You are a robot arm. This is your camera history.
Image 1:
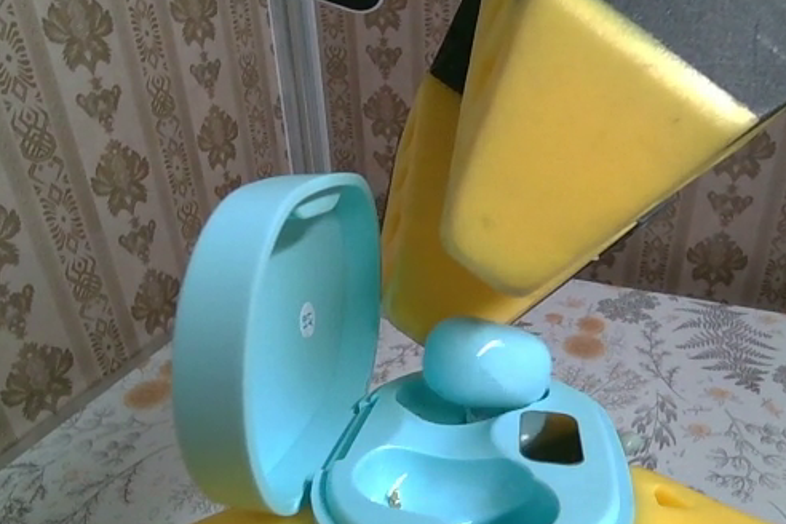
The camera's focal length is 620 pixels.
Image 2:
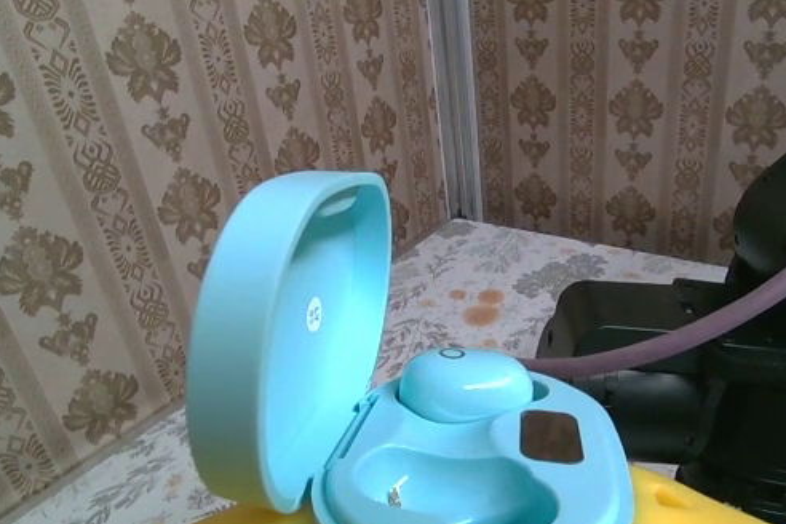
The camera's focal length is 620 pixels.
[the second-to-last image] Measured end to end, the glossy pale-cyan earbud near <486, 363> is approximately 2.0 centimetres.
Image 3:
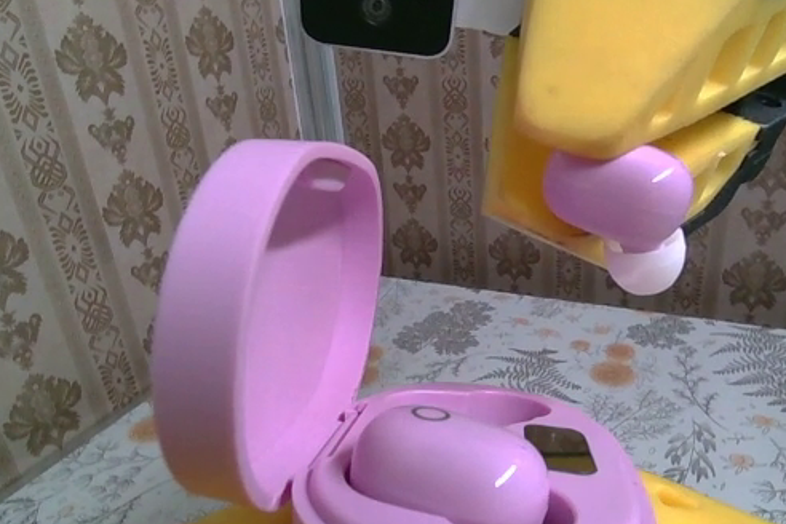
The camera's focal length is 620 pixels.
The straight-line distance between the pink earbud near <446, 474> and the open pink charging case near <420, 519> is 0.5 centimetres.
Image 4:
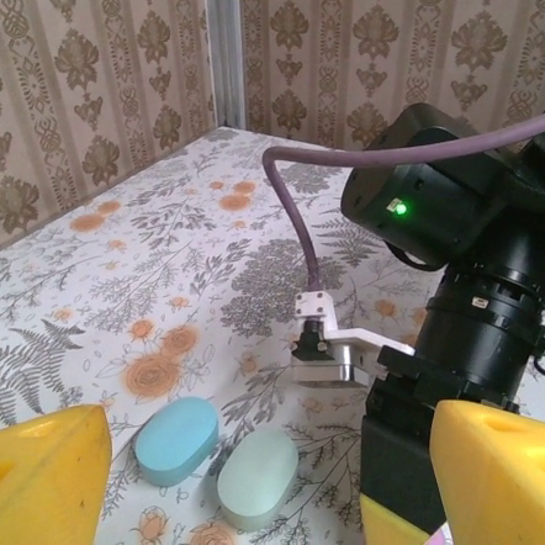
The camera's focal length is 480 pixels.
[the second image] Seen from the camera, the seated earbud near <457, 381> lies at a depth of 9.2 centimetres.
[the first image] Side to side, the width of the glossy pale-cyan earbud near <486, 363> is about 1.3 centimetres.
